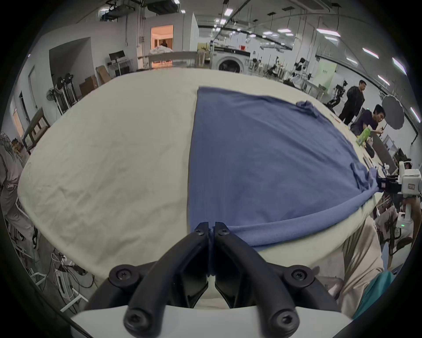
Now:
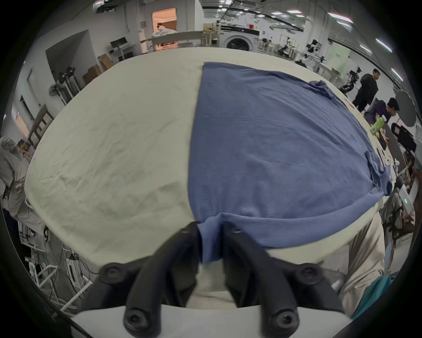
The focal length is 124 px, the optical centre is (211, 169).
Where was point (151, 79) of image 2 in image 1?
[149, 100]
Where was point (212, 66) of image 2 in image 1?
[206, 91]
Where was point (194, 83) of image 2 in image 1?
[190, 107]
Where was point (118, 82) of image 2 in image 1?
[116, 99]
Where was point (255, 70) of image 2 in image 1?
[245, 96]
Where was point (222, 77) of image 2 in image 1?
[216, 102]
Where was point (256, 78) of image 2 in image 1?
[246, 103]
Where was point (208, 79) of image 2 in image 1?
[203, 105]
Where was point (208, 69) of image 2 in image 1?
[202, 94]
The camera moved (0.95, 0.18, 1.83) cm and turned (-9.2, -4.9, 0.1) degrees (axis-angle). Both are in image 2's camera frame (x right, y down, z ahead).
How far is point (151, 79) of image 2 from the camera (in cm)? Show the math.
Match in image 1: (149, 100)
Lens distortion: too large to triangulate
Depth ≈ 26.4 cm
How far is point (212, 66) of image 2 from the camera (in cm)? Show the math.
Match in image 1: (206, 91)
Lens distortion: too large to triangulate
Depth ≈ 29.5 cm
